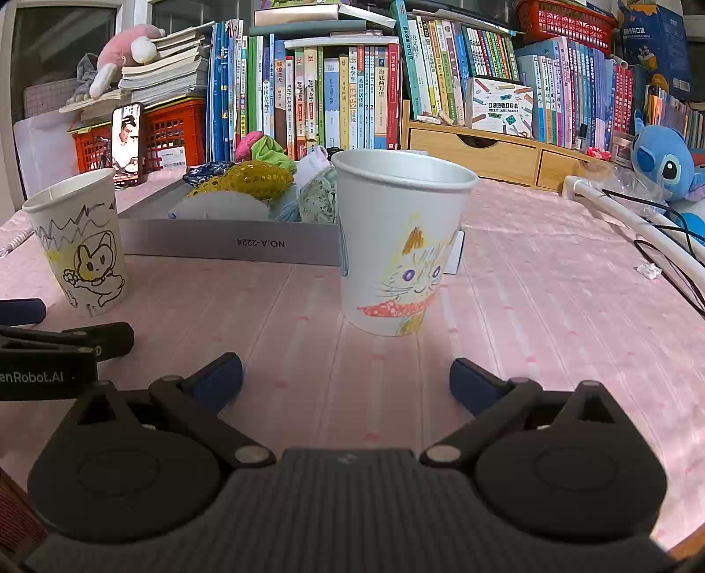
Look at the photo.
[INFO] point (351, 195) range from camera: 141 millimetres
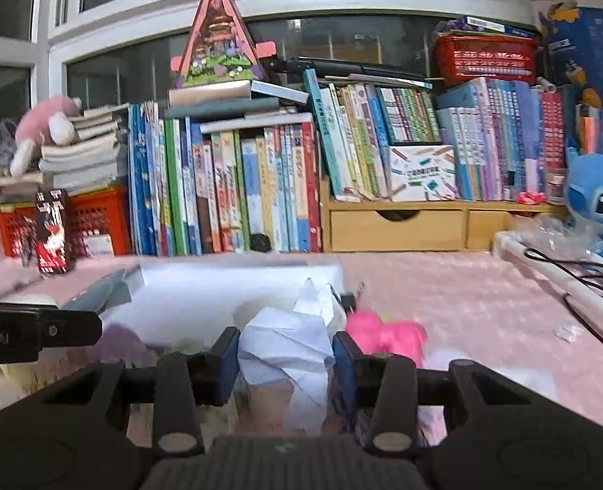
[INFO] point (353, 81) range from camera: 612 millimetres
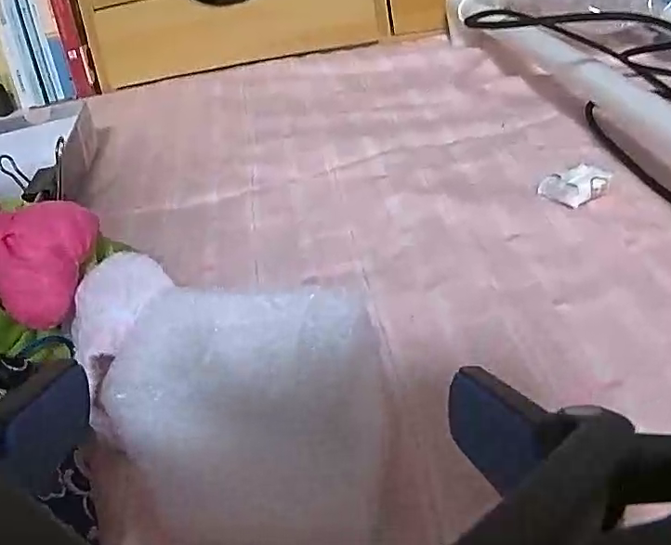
[INFO] point (120, 98) range from camera: 519 millimetres
